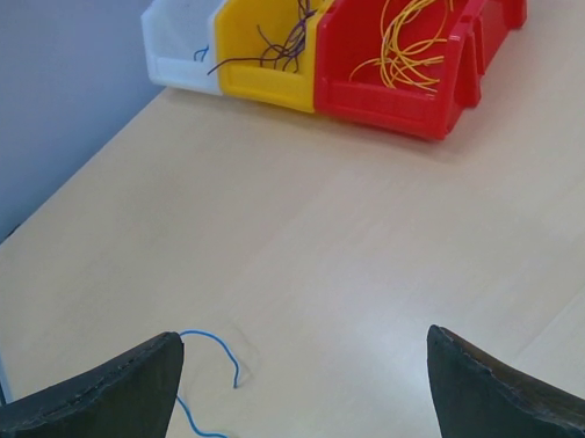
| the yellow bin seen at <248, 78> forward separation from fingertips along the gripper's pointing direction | 34.4 centimeters |
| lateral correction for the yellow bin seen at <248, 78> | left |
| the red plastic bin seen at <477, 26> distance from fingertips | 28.1 centimeters |
